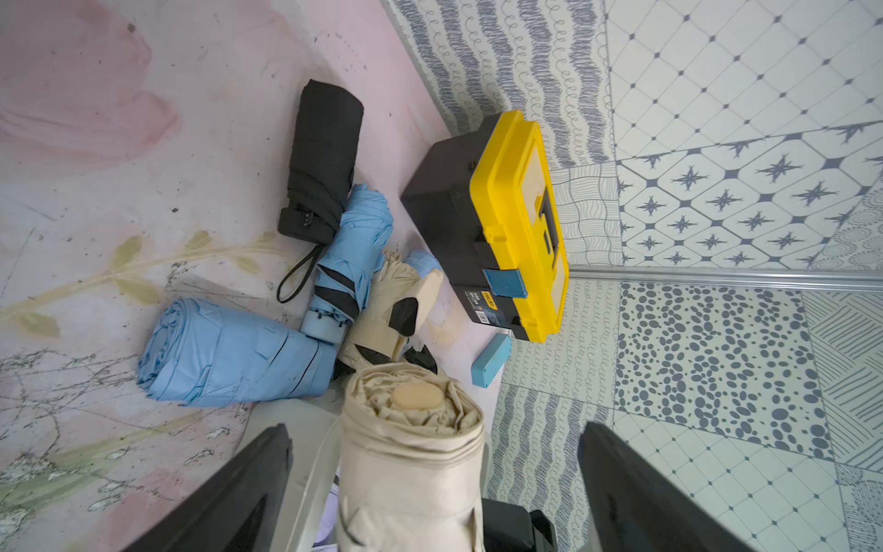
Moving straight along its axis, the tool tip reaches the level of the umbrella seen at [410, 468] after 0.010 m.
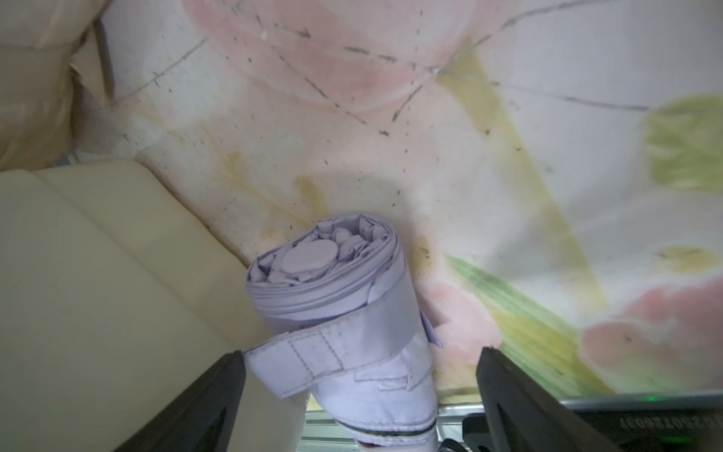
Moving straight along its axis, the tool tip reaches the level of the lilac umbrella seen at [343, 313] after 0.007 m.
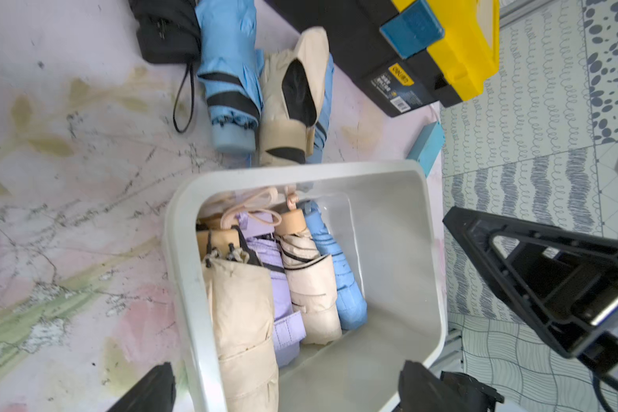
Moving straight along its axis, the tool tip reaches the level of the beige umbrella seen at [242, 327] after 0.076 m.
